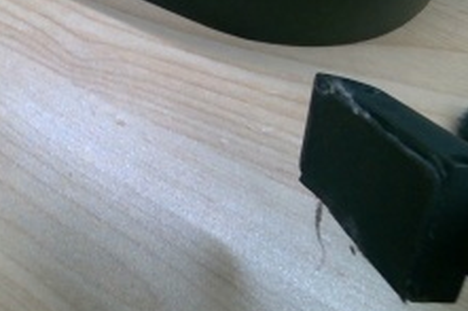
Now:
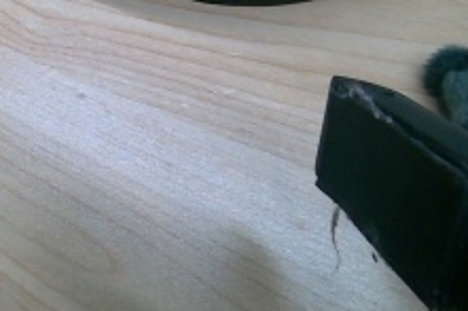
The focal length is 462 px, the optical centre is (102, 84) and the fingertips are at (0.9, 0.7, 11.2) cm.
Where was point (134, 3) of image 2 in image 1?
[174, 33]
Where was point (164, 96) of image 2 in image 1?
[203, 129]
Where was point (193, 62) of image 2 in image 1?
[232, 97]
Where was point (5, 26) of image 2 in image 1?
[44, 45]
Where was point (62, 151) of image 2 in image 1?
[100, 178]
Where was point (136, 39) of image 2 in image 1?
[176, 69]
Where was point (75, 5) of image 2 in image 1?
[114, 30]
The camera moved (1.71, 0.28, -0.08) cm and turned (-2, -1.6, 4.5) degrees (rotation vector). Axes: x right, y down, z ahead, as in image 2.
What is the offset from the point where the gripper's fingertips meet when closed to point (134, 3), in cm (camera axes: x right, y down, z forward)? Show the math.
In image 1: (174, 33)
Lens distortion: small
With the camera's turn undone = (174, 33) rotated by (2, 1.6, -4.5) degrees = (183, 10)
Shift in x = 183 - 134 = 49 px
Pixels from centre = 183 - 102 = 81 px
Depth = (focal length · move right - pixels from centre · move ahead) / shift = (462 · 1.71 - 81 · (-0.08)) / 49 = (790.02 - (-6.48)) / 49 = 796.5 / 49 = 16.3 cm
Right of the camera = (x - centre x) · depth / focal length = (134 - 102) · 16.3 / 462 = 1.1 cm
Down from the camera = (y - centre y) · depth / focal length = (3 - 84) · 16.3 / 462 = -2.9 cm
Offset = (right, down, depth) - fingertips = (1.1, -2.9, 16.3) - (0.9, 0.7, 11.2) = (0.2, -3.6, 5.1) cm
Would closing now pinch that exact spot? no
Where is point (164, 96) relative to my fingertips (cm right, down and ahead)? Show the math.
In image 1: (203, 129)
Lens distortion: small
With the camera's turn undone = (203, 129) rotated by (2, 1.6, -4.5) degrees = (219, 104)
Shift in x = 219 - 164 = 55 px
Pixels from centre = 219 - 102 = 117 px
Depth = (focal length · move right - pixels from centre · move ahead) / shift = (462 · 1.71 - 117 · (-0.08)) / 55 = (790.02 - (-9.36)) / 55 = 799.38 / 55 = 14.5 cm
Right of the camera = (x - centre x) · depth / focal length = (164 - 102) · 14.5 / 462 = 1.9 cm
Down from the camera = (y - centre y) · depth / focal length = (96 - 84) · 14.5 / 462 = 0.4 cm
Offset = (right, down, depth) - fingertips = (1.9, 0.4, 14.5) - (0.9, 0.7, 11.2) = (1.0, -0.3, 3.3) cm
Would closing now pinch that exact spot? no
